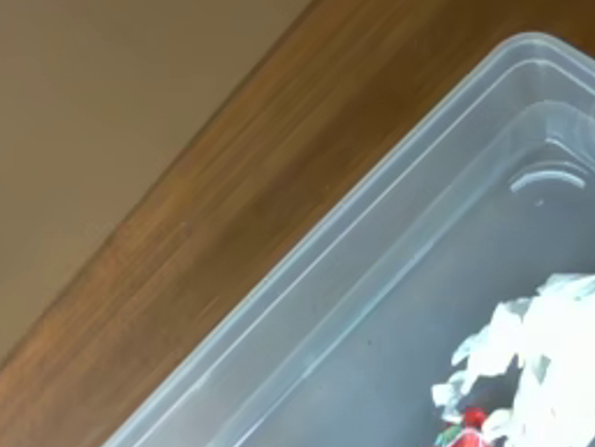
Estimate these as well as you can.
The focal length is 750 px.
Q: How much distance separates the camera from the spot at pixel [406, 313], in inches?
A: Roughly 16.4in.
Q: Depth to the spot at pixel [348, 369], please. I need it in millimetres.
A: Around 423mm.
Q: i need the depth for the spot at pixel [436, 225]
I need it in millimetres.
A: 417mm, roughly.
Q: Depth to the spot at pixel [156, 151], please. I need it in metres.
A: I'd estimate 0.483m.
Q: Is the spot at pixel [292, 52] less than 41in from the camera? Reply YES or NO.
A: YES.
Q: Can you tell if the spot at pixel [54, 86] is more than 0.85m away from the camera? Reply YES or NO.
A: NO.
